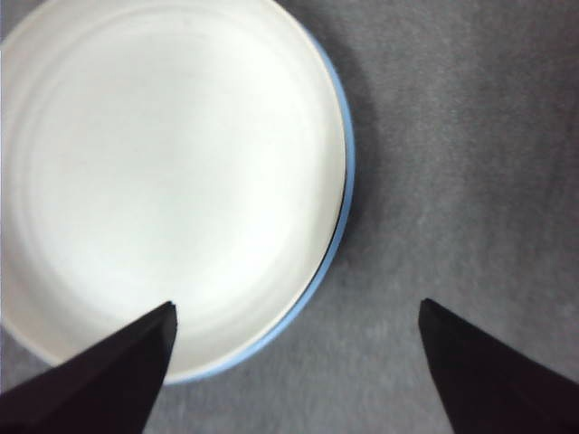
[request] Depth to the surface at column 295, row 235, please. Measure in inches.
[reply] around 8.0 in
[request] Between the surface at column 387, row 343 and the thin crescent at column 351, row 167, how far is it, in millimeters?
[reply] around 84 mm
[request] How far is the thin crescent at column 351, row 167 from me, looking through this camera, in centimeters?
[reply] around 18.3 cm
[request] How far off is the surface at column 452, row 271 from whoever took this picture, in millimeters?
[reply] around 189 mm
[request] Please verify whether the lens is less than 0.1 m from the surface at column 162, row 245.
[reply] no
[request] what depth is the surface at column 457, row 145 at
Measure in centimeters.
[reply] around 19.5 cm
